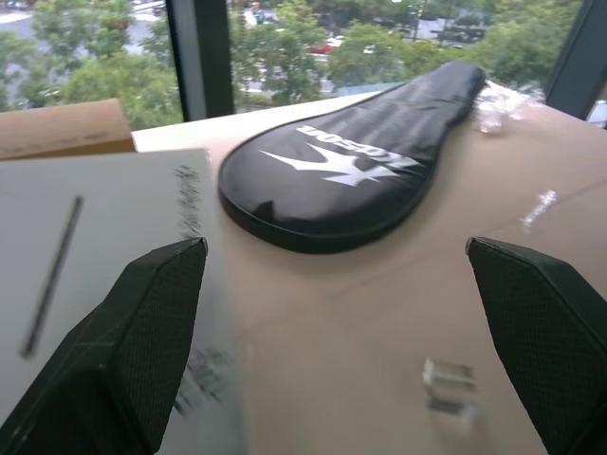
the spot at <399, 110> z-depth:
50.2cm.
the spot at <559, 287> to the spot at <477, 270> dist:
2.8cm.
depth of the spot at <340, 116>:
49.0cm.
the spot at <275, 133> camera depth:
45.5cm.
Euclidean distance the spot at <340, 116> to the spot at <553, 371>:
45.8cm.
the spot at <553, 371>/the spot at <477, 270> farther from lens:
The spot at <477, 270>.
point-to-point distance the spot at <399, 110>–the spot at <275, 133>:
17.5cm.
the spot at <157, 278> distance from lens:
7.2cm.
